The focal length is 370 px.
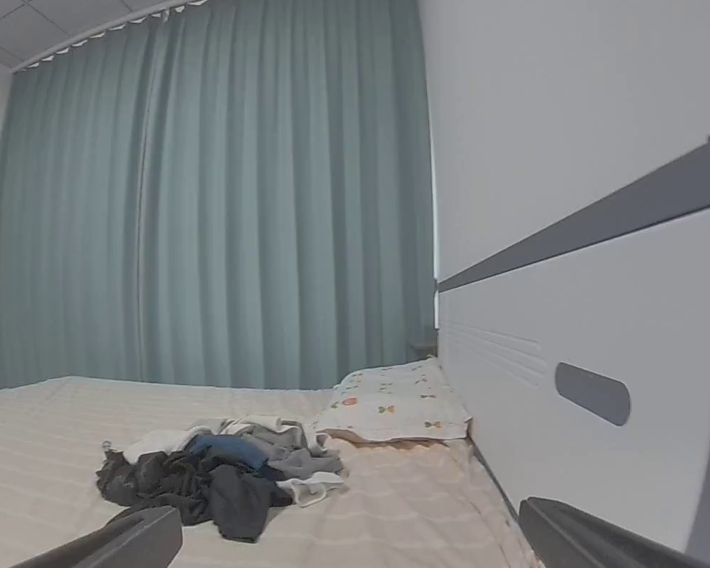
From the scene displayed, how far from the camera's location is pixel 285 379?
192.1 cm

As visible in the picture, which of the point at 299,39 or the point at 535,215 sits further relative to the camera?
the point at 299,39

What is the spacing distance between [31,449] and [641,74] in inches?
52.28

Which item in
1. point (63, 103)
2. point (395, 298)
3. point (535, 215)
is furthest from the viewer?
point (63, 103)

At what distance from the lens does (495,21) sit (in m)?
0.602

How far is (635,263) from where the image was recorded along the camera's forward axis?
0.883ft

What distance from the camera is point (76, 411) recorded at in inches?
42.94

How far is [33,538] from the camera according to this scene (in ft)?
1.255

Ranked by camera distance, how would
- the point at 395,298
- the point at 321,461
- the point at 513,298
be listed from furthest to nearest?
1. the point at 395,298
2. the point at 321,461
3. the point at 513,298

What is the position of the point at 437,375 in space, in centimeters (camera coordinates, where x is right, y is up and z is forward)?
(29.4, -32.0, 127.3)

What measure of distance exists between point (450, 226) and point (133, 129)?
6.828ft

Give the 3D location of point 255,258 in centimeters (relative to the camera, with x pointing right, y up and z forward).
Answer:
(-53.7, 14.4, 197.7)

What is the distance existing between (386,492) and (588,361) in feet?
1.553

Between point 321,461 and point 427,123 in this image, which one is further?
point 427,123

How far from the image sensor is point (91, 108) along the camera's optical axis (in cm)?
214.5

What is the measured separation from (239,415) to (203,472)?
55.9 cm

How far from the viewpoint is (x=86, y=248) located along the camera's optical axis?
82.06 inches

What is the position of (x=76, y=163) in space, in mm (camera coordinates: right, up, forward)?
(-1893, 878, 2128)

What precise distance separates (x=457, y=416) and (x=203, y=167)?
190.8cm

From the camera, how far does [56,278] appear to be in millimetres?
2101

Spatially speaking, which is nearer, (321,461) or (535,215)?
(535,215)

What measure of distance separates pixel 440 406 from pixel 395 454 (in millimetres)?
192

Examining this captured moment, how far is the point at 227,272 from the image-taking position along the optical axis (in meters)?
1.988
